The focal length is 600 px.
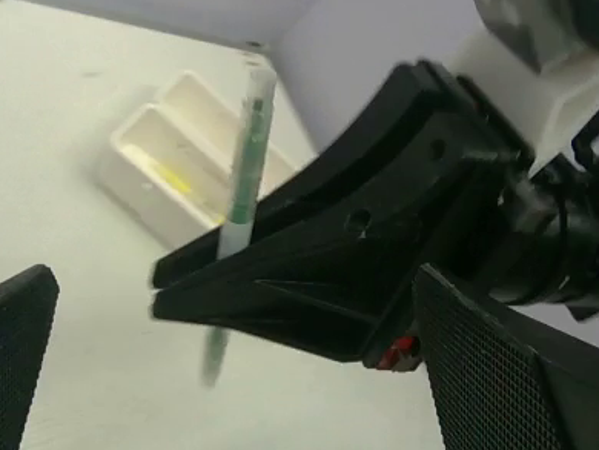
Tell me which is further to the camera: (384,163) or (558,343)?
(384,163)

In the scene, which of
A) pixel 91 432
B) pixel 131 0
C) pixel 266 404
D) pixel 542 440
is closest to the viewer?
pixel 542 440

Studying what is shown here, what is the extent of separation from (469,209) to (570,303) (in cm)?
8.1

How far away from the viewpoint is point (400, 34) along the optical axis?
886 mm

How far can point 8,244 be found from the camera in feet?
1.66

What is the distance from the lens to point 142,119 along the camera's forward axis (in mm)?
632

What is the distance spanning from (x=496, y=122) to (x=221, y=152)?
59.8 cm

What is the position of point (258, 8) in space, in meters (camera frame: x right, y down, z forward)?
(-0.065, -0.345, 0.942)

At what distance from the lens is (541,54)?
0.17m

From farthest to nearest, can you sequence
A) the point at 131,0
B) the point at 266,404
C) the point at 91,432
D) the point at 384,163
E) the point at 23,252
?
the point at 131,0 → the point at 266,404 → the point at 23,252 → the point at 91,432 → the point at 384,163

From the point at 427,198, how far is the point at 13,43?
2.001 feet

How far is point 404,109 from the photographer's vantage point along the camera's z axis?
0.627 ft

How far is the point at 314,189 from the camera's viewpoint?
20.1cm

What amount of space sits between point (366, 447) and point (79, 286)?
1.181 feet

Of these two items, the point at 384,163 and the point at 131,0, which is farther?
the point at 131,0

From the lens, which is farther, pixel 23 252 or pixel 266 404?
pixel 266 404

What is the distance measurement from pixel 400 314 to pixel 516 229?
0.05 m

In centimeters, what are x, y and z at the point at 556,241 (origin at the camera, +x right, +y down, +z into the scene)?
(8.6, 0.6, 20.6)

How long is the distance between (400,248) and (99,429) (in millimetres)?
381

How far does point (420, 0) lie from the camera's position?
864 mm

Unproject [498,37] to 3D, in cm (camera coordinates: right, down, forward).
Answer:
(6.2, -5.9, 19.0)

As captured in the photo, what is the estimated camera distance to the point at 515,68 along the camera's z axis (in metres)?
0.18

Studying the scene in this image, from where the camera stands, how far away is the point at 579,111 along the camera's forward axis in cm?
17.4
